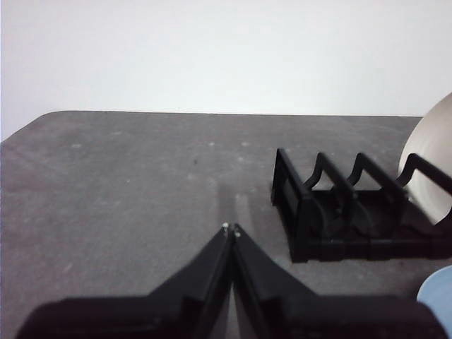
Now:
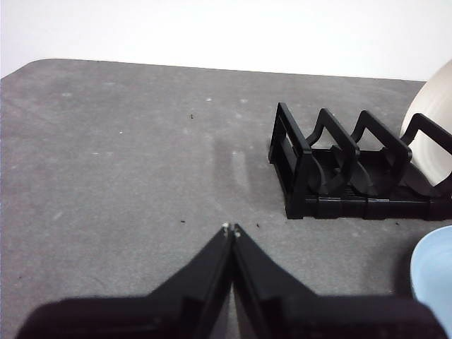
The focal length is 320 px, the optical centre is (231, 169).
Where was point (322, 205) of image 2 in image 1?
[326, 247]
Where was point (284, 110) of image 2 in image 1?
[283, 156]
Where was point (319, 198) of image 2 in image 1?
[322, 241]
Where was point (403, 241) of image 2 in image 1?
[409, 282]
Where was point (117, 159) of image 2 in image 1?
[125, 208]
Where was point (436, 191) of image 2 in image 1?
[437, 230]
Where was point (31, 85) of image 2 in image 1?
[43, 138]
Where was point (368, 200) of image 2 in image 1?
[370, 241]
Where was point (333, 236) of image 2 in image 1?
[338, 279]
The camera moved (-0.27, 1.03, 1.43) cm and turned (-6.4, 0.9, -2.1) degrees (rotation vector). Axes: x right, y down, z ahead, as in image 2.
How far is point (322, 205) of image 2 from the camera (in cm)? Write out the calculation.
Match in image 1: (326, 247)
Lens distortion: small
With the camera's turn undone = (326, 247) rotated by (6.4, -0.9, 2.1) degrees = (316, 213)
Shift in y = 213 - 205 = 8 px, too small to triangulate
Depth by eye ≈ 32.2 cm
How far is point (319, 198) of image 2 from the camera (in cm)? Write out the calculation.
Match in image 1: (322, 241)
Lens distortion: small
With the camera's turn undone = (322, 241) rotated by (6.4, -0.9, 2.1) degrees = (313, 207)
Shift in y = 207 - 198 = 9 px, too small to triangulate
Depth by eye ≈ 32.2 cm
